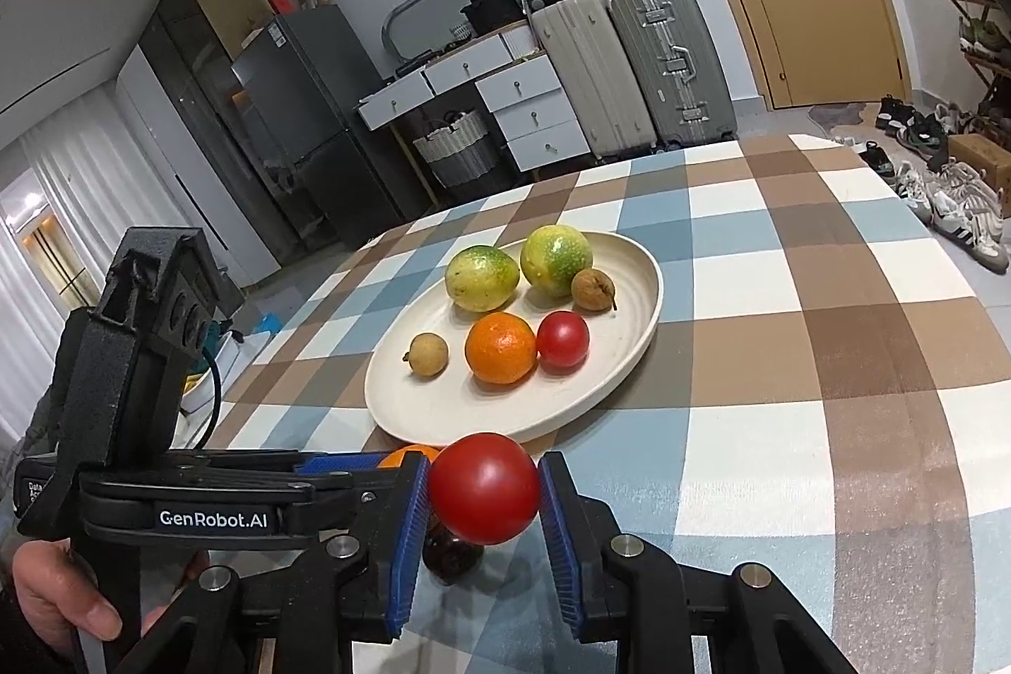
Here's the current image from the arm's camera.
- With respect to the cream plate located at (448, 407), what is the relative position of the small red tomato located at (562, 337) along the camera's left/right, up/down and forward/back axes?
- Right by 63 mm, up by 41 mm, back by 33 mm
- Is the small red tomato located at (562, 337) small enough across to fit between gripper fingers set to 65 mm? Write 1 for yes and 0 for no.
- 1
